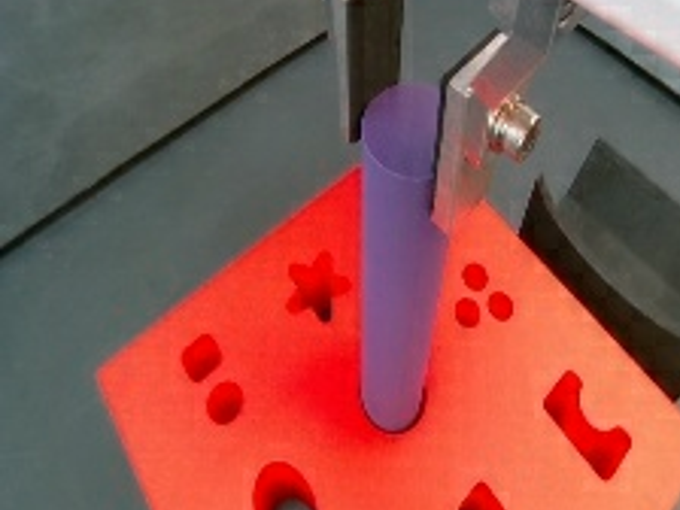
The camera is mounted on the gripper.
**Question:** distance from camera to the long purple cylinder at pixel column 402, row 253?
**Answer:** 15.3 centimeters

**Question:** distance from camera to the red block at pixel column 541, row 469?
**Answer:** 23.0 centimeters

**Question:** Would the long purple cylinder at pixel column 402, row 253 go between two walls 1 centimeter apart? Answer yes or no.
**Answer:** no

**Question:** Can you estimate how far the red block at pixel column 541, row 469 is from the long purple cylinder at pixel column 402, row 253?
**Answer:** 13.1 centimeters

